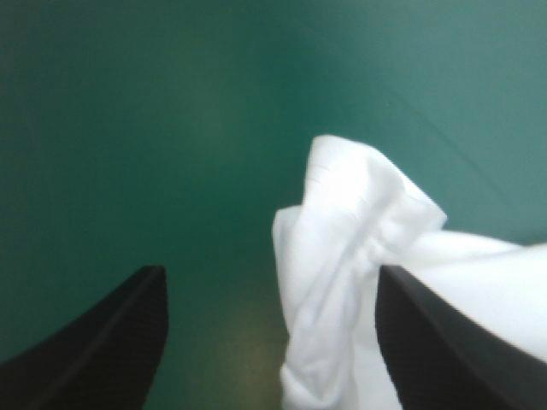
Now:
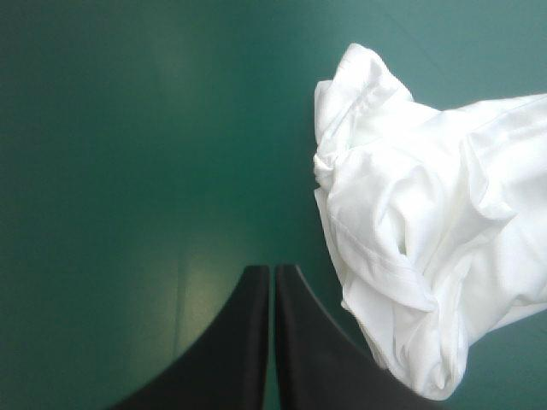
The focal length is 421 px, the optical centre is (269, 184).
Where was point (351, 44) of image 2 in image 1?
[320, 138]
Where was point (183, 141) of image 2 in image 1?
[90, 298]
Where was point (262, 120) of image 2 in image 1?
[198, 264]
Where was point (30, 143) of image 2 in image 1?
out of view
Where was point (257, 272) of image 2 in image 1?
on the gripper
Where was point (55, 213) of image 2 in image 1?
out of view
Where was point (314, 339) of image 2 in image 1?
on the gripper
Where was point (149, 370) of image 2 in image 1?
out of view
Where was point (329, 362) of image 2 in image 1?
on the gripper
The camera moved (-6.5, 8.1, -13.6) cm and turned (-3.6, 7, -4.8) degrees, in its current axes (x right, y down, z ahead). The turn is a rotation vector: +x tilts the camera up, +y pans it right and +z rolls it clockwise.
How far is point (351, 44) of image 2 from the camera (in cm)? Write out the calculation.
Match in image 1: (320, 138)
Lens distortion: small
Corrected for the turn = (320, 138) rotated by (3.6, -7, 4.8) degrees = (273, 114)
Disparity in x = 273 − 351 = -78 px
Pixels from centre = 273 − 269 = 4 px
Depth = (focal length × move right − pixels from centre × move ahead) ÷ disparity = (421 × (-6.5) − 4 × (-13.6)) ÷ (-78) = (-2736.5 − (-54.4)) ÷ (-78) = -2682.1 ÷ (-78) = 34.4 cm
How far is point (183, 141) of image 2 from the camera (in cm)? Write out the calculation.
Match in image 1: (90, 298)
Lens distortion: small
Corrected for the turn = (90, 298) rotated by (3.6, -7, 4.8) degrees = (20, 258)
Disparity in x = 20 − 183 = -163 px
Pixels from centre = 20 − 269 = -249 px
Depth = (focal length × move right − pixels from centre × move ahead) ÷ disparity = (421 × (-6.5) − (-249) × (-13.6)) ÷ (-163) = (-2736.5 − 3386.4) ÷ (-163) = -6122.9 ÷ (-163) = 37.6 cm
